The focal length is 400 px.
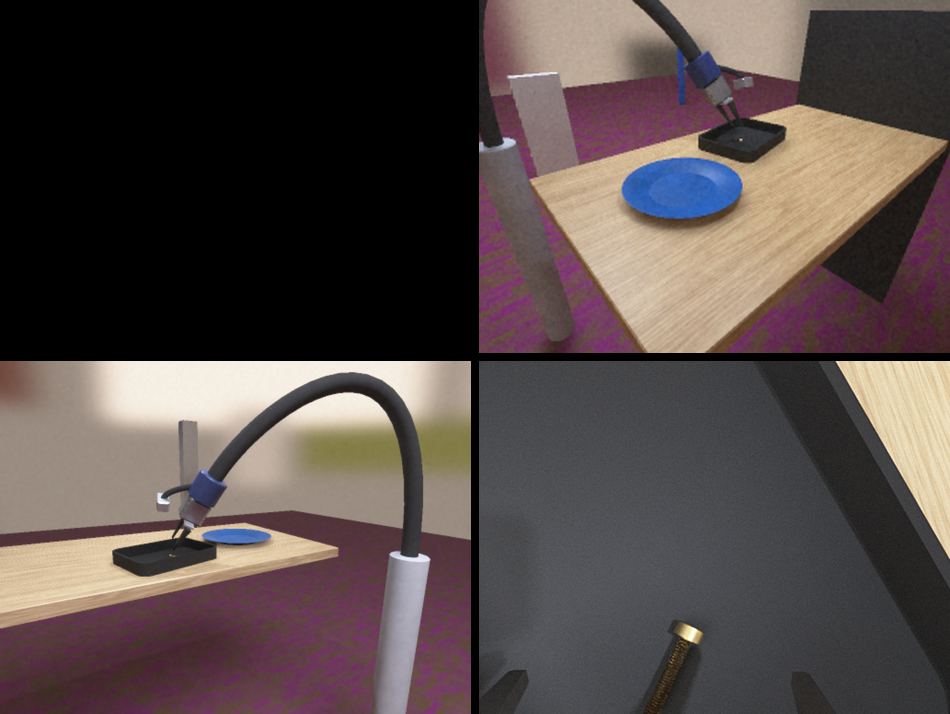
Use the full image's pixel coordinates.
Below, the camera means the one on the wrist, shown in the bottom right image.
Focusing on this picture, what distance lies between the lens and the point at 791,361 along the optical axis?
14.0cm

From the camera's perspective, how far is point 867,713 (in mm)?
152

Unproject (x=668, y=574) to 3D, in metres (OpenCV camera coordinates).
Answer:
(-0.016, 0.013, 0.135)

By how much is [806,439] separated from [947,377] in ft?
0.29

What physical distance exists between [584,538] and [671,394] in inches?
2.38

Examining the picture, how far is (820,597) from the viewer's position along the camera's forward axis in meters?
0.15

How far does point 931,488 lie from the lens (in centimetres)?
17.7

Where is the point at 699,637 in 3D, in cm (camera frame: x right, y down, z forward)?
(-0.5, 3.2, 12.7)

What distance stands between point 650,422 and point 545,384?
3.6cm

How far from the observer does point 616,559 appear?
0.13 metres

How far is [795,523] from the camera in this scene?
0.498 feet

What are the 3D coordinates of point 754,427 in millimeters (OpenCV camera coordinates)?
(15, -42, 151)

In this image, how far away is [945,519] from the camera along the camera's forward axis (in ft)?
0.58

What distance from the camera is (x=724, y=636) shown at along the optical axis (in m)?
0.14

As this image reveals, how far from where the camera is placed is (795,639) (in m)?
0.15
